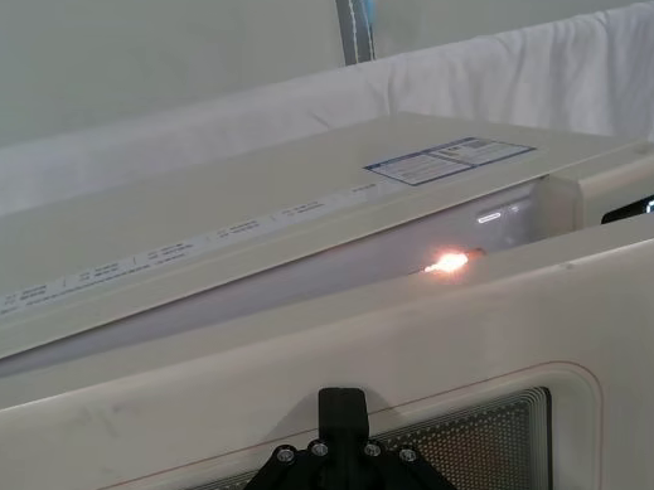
point (527,62) observed depth (centimetres) ... 66.0
z offset point (494,9) from point (550,76) (centimetres) ... 19.1
point (1,467) distance from lens (centimetres) ... 16.0
depth reading for point (434,210) (centimetres) ... 25.1
z offset point (198,56) from point (335,101) (centimetres) ... 16.1
